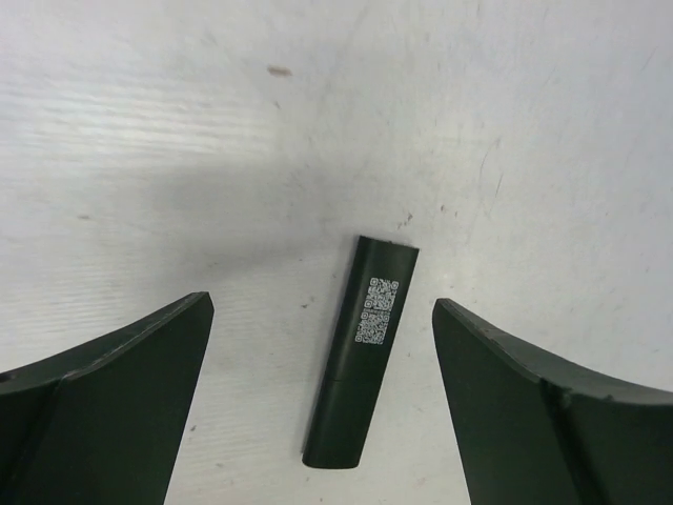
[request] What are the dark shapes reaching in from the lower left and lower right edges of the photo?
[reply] The gripper's fingers
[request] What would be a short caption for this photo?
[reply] Gripper over a slim black bar
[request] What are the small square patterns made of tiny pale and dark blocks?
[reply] QR codes
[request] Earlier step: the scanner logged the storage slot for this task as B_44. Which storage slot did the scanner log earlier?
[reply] B_44
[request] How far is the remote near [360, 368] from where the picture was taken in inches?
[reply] 10.1
